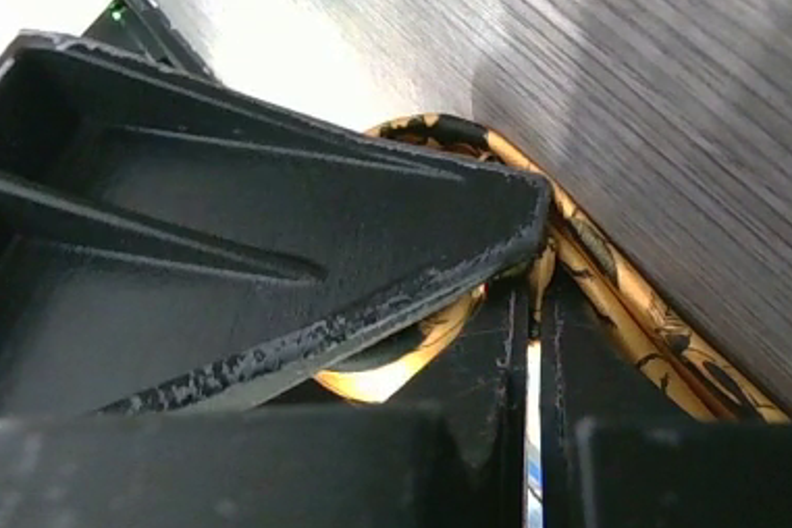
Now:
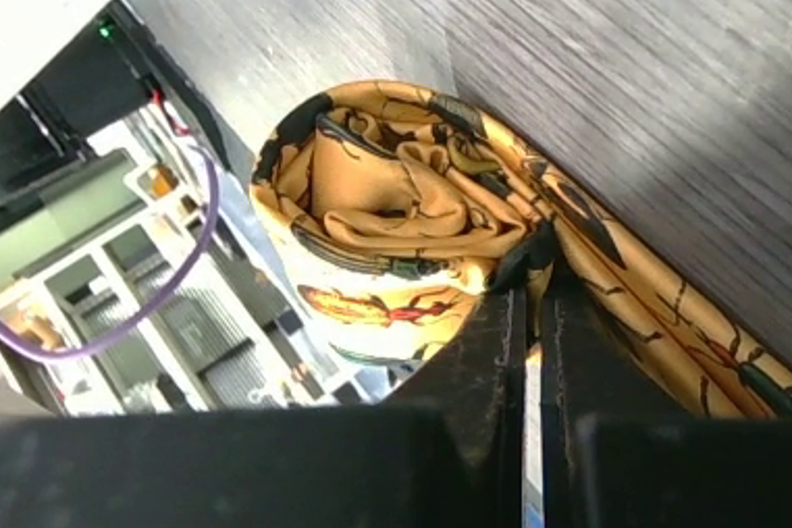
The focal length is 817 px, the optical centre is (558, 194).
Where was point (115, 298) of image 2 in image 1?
hidden
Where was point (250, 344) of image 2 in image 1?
hidden
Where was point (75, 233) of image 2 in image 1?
hidden
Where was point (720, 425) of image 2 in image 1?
on the gripper
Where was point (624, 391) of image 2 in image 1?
on the gripper
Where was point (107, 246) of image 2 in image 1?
hidden
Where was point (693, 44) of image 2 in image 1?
out of view
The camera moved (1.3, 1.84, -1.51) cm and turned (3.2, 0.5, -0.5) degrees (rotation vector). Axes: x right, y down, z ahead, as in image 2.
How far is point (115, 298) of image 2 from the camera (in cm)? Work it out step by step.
Match in image 1: hidden, so can't triangulate
Depth by eye ≈ 298.7 cm
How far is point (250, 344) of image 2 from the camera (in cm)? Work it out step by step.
Match in image 1: hidden, so can't triangulate
Depth by eye ≈ 303.8 cm
